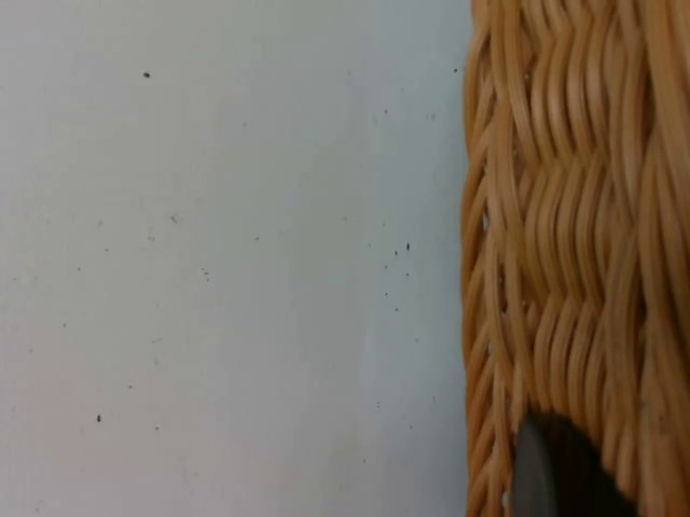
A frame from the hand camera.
Question: camera to the point at (235, 413) distance pls
I need it in cm.
Answer: 22.3 centimetres

Question: Depth of the point at (61, 438) from the viewer? I need it in cm.
Answer: 19.5 centimetres

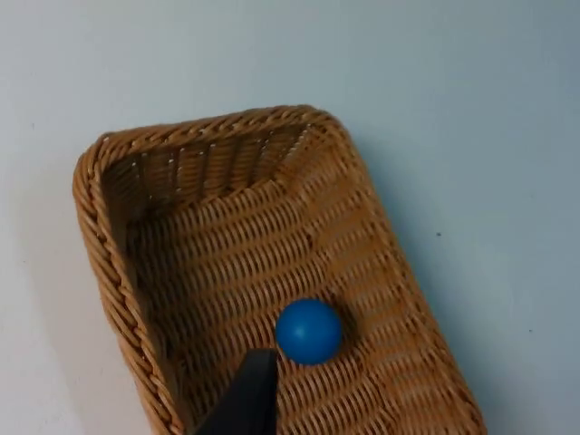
Question: camera to the point at (544, 192) distance pls
I need it in cm.
Answer: 58.9 centimetres

Question: Depth of the point at (466, 223) from the viewer? I need it in cm.
Answer: 52.5 centimetres

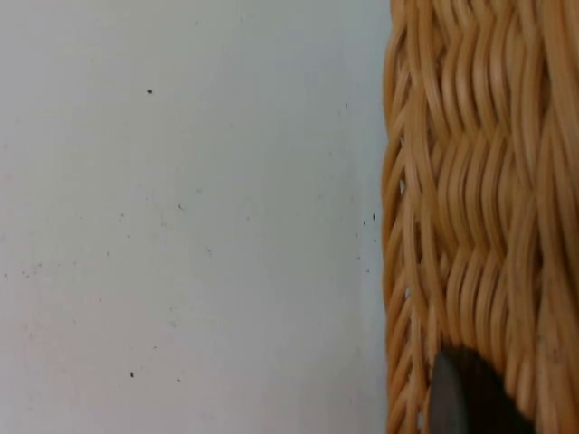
Question: camera to the point at (52, 46) distance pls
I need it in cm.
Answer: 19.4 centimetres

Question: Depth of the point at (24, 23) from the viewer? I need it in cm.
Answer: 18.9 centimetres

